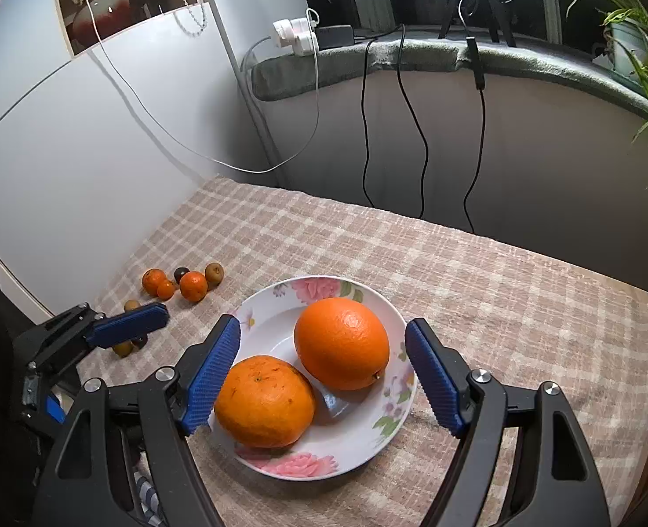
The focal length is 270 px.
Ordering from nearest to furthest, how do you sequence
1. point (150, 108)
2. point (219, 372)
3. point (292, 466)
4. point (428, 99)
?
point (219, 372) → point (292, 466) → point (428, 99) → point (150, 108)

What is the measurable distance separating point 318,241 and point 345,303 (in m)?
0.156

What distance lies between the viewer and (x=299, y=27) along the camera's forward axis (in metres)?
0.323

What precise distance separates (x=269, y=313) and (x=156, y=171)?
1.306ft

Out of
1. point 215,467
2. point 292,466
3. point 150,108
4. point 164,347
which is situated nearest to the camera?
point 292,466

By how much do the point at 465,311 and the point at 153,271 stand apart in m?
0.394

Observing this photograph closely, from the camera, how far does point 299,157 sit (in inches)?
22.53

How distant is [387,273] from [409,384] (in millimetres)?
132

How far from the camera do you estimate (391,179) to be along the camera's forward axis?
0.457 m

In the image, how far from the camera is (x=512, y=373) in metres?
0.175

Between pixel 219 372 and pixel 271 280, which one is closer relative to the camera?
pixel 219 372

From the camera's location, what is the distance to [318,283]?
0.254m

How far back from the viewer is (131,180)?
1.302ft

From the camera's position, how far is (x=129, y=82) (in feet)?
1.013

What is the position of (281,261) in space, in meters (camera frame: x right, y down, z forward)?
(-0.052, -0.002, 0.327)

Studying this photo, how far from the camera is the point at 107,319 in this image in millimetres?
124

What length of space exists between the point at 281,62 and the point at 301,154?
0.210 m

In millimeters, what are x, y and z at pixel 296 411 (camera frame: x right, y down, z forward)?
(-17, 96, 157)

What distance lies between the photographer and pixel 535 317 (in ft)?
0.649

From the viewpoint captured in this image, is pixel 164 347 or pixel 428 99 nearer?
pixel 164 347

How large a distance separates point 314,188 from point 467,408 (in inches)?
23.52

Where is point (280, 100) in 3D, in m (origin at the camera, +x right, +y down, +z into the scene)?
(-0.087, -0.327, 0.469)

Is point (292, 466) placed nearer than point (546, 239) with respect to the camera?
Yes
